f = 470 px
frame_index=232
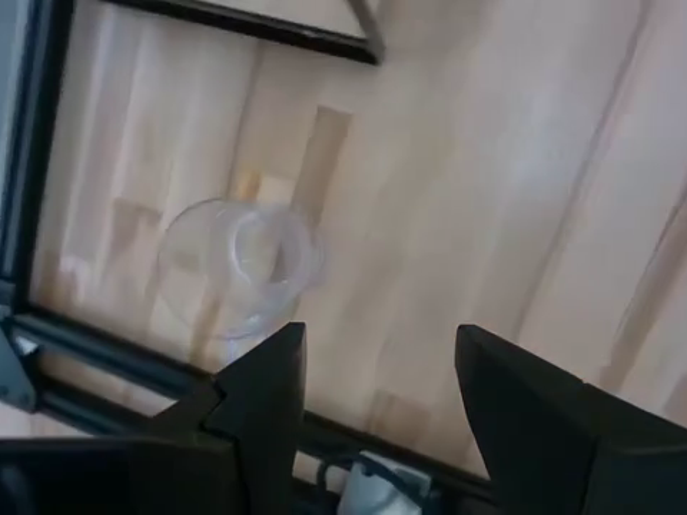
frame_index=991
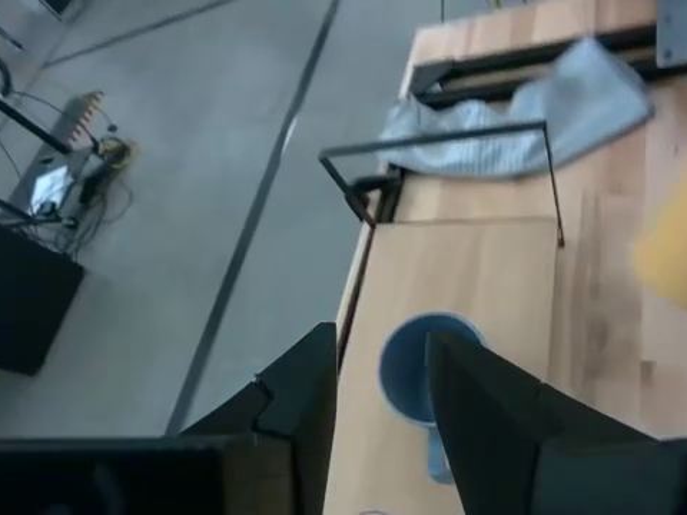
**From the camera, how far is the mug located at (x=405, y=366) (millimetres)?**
384

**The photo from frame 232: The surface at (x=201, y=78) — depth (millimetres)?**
307

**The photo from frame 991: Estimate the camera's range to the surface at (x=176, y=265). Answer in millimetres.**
2083

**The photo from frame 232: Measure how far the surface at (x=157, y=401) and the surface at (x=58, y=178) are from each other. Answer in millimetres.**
180

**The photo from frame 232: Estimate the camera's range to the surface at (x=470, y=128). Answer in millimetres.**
283

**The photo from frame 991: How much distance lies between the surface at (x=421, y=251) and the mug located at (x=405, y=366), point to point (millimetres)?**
159

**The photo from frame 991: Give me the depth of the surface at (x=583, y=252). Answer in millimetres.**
470

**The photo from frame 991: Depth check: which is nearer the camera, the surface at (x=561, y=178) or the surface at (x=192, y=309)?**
surface at (x=561, y=178)

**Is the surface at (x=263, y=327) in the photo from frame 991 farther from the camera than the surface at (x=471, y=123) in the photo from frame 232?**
yes

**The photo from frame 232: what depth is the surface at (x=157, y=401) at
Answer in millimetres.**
343

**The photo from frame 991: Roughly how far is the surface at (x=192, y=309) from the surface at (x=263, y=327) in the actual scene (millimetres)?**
398

